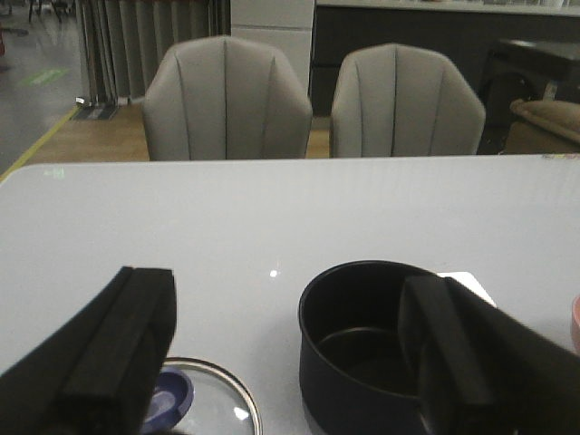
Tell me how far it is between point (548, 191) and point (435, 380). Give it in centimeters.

90.8 cm.

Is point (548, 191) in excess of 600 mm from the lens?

Yes.

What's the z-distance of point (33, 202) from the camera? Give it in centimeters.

71.7 cm.

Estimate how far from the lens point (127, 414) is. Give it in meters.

0.076 m.

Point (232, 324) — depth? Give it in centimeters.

49.2 cm.

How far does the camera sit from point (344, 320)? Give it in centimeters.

47.7 cm.

